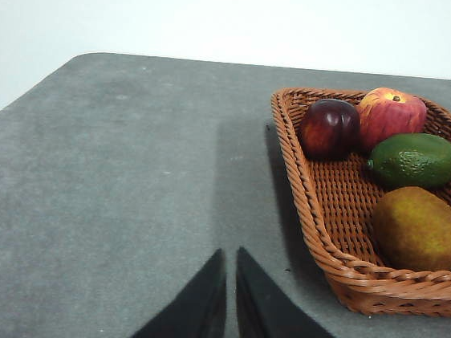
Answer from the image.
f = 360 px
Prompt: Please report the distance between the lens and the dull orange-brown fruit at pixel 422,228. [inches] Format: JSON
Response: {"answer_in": 10}

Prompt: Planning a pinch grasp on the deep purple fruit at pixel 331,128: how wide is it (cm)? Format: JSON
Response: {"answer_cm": 6}

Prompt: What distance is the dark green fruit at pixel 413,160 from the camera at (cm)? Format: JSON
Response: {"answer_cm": 33}

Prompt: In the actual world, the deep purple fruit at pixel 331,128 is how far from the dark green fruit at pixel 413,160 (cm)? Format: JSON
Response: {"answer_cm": 8}

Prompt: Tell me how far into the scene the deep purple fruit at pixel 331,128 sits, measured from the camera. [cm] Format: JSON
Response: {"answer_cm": 36}

